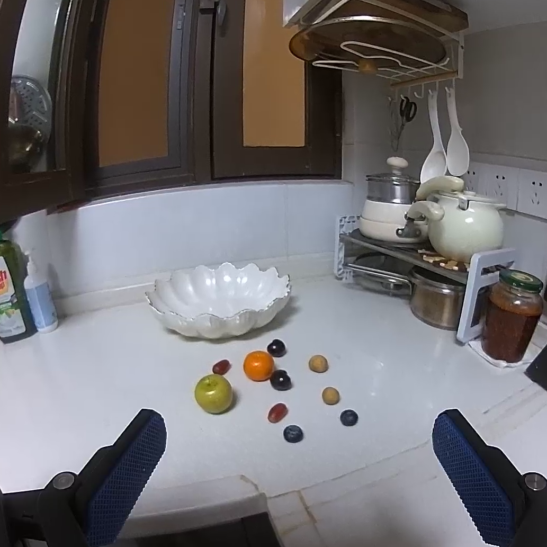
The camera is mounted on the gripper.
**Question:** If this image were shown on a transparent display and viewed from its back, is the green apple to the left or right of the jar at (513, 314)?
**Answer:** right

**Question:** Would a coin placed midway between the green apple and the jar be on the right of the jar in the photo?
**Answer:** no

